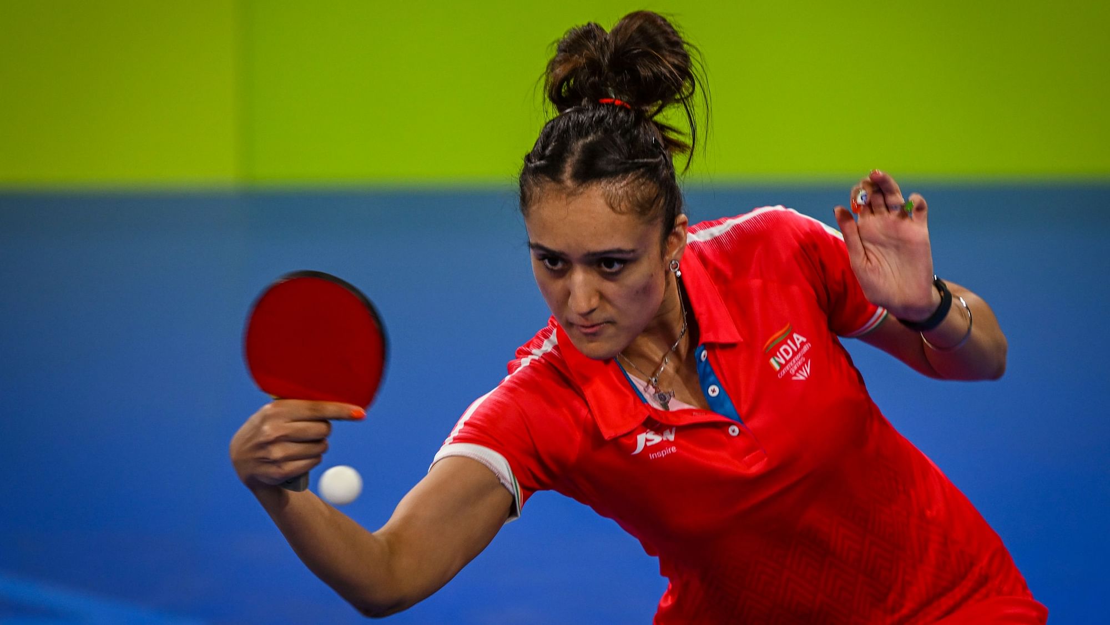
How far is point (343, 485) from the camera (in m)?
6.67
